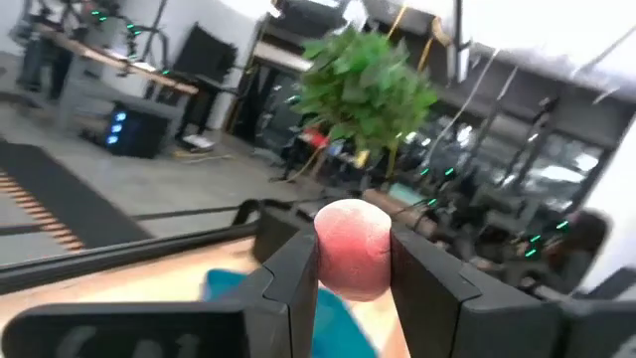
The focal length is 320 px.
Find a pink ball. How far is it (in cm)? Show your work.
Location: (352, 224)
Endpoints: (352, 199), (352, 299)
Size in the image = 299 − 199 = 100 px
Physical size ≈ 3.2 cm
Distance = focal length × physical size / size in the image = 320 × 3.2 / 100 = 10.2 cm
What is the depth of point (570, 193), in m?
3.918
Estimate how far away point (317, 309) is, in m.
0.443
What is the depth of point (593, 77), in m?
3.729
